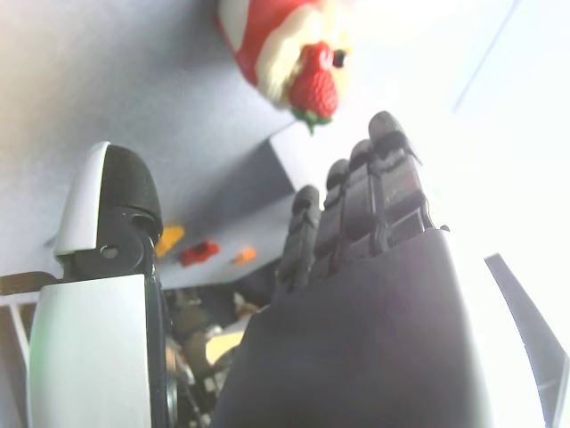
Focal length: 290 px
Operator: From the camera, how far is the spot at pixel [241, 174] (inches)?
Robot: roughly 12 inches
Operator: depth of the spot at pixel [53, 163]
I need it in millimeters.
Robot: roughly 179 millimeters
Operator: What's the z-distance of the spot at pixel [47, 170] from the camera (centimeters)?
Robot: roughly 18 centimeters
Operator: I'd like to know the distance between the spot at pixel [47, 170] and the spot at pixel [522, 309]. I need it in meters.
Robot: roughly 0.69 meters
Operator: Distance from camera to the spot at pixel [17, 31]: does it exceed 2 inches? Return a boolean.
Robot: true
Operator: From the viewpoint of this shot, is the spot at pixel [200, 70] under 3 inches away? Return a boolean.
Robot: false
